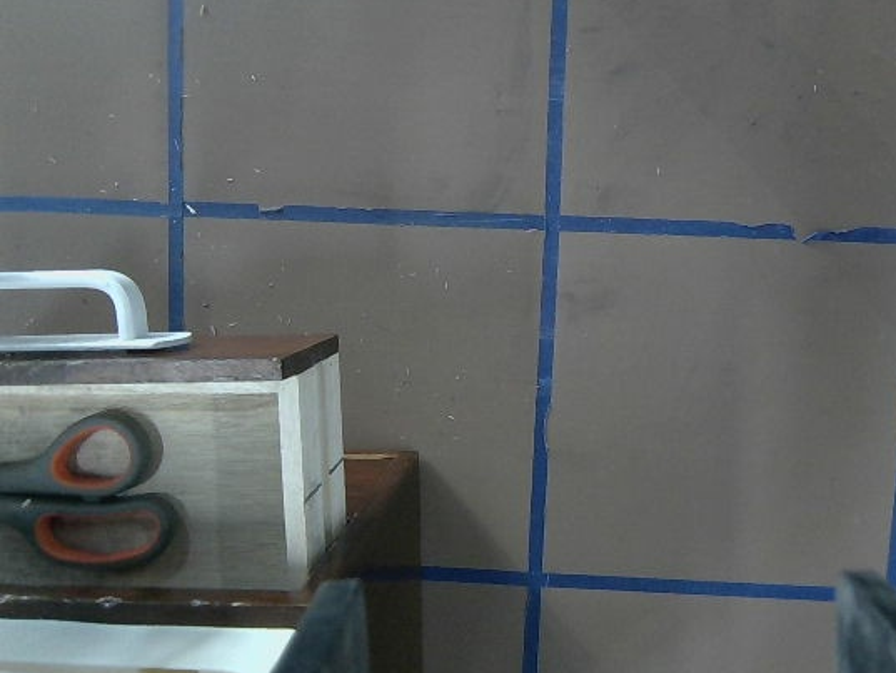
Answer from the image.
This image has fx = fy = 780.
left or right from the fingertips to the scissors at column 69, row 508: left
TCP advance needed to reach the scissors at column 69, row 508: 7 in
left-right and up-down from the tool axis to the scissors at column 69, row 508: left 9 in; down 2 in
